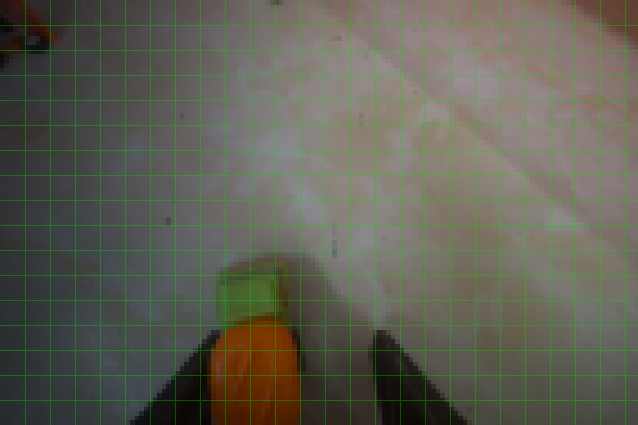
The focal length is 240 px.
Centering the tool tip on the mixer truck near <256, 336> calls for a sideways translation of 11 millimeters left.
